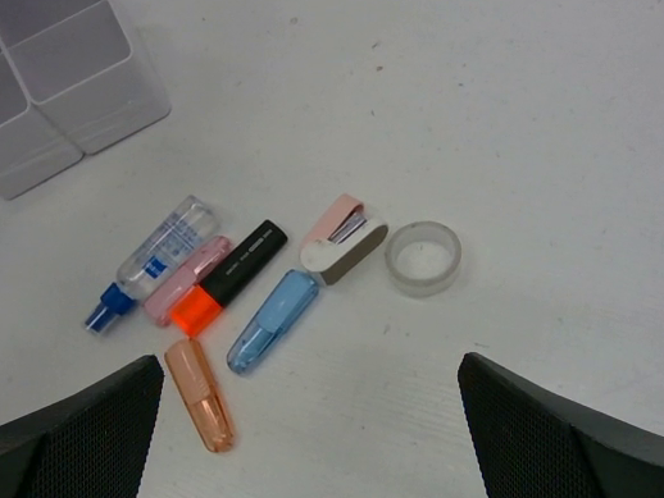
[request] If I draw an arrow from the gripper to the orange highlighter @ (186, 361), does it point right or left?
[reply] left
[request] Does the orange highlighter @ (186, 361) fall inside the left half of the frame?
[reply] yes
